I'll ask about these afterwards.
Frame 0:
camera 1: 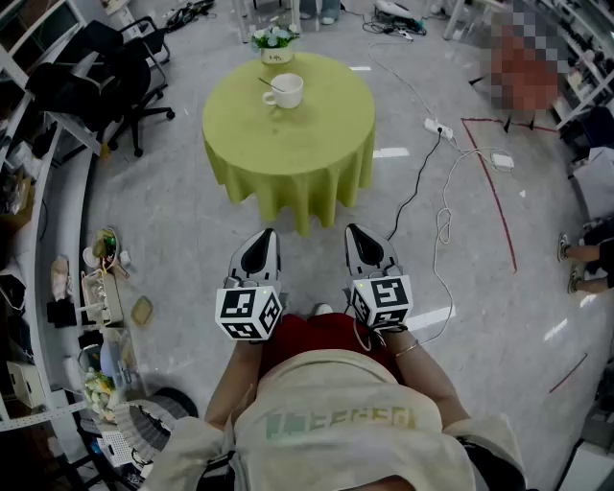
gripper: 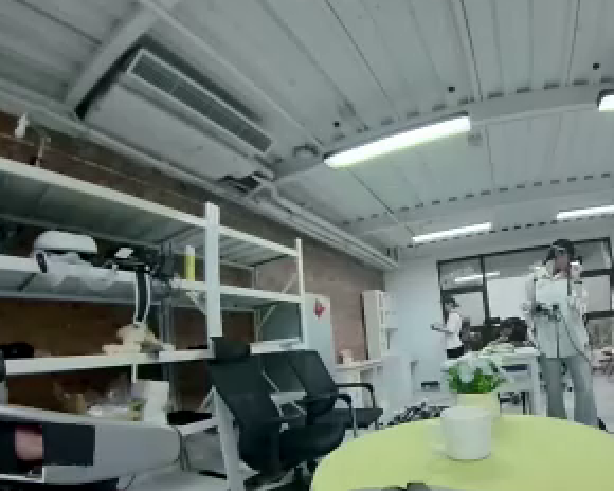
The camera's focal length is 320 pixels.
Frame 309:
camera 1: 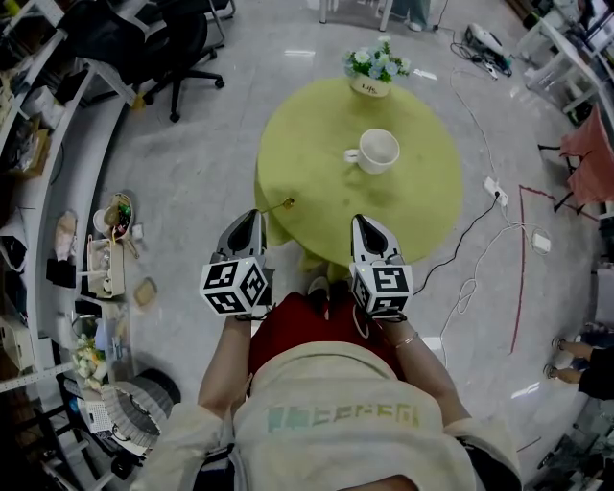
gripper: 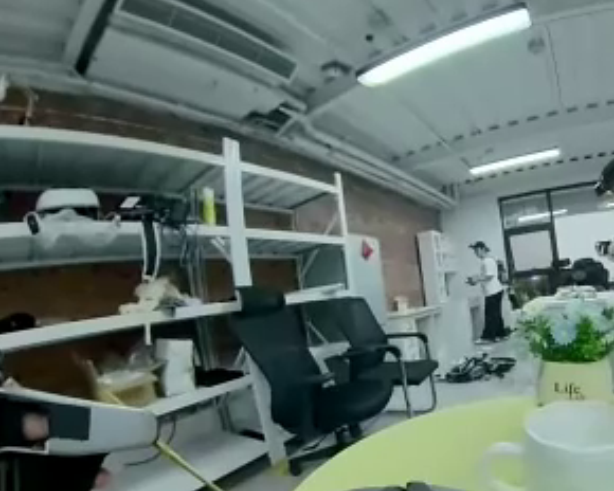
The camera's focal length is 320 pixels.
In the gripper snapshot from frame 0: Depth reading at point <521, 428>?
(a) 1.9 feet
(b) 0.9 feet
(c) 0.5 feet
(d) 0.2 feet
(a) 1.9 feet
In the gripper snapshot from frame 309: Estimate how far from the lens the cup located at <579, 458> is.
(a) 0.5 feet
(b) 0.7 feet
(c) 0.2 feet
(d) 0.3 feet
(a) 0.5 feet
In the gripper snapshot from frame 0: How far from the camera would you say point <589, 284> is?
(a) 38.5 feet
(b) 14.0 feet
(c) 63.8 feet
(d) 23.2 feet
(b) 14.0 feet
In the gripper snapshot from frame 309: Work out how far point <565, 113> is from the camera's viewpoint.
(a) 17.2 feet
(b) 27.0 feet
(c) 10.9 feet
(c) 10.9 feet
